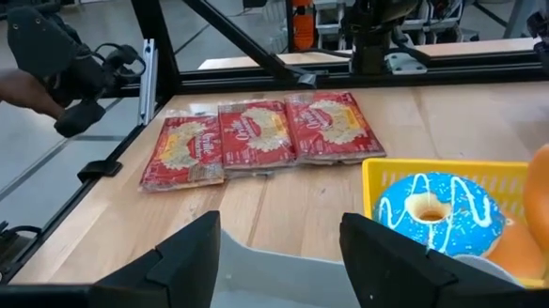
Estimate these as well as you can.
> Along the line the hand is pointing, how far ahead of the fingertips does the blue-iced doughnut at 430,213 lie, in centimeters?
9.9
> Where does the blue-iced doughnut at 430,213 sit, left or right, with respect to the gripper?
right
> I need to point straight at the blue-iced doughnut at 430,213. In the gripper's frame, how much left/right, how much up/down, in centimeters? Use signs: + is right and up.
(12.1, -5.1)
